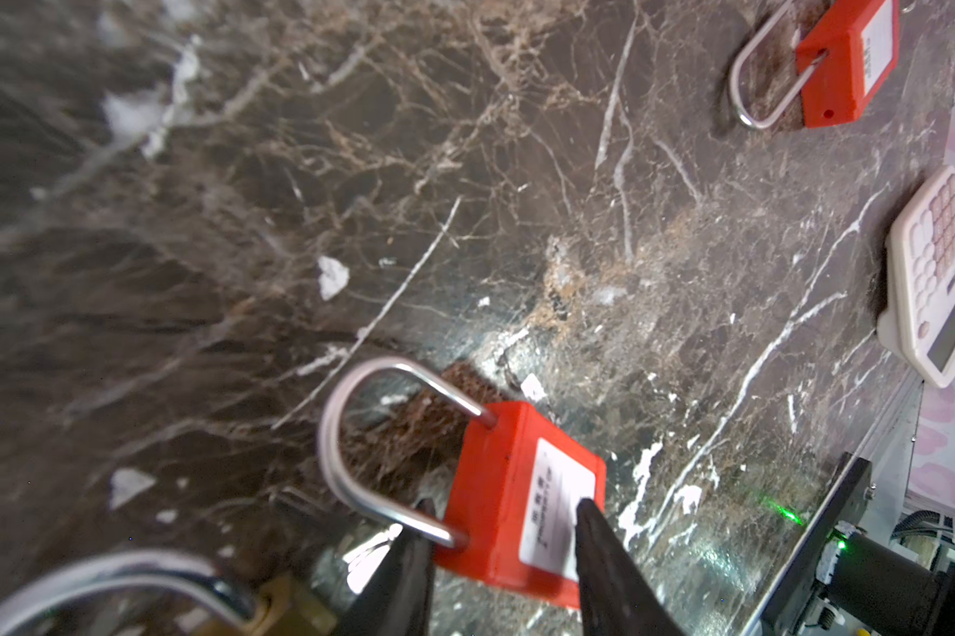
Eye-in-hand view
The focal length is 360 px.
For the red padlock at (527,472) to end up at the white calculator, does it shift right or left? right
If the gripper moves 27 cm straight forward, do its fingertips undershoot the position level with the white calculator? (Y/N) N
To reach the red padlock in this image, which way should the white calculator go vertically? down
Would getting the red padlock to the white calculator involve moving it closer to the camera or farther from the camera? farther
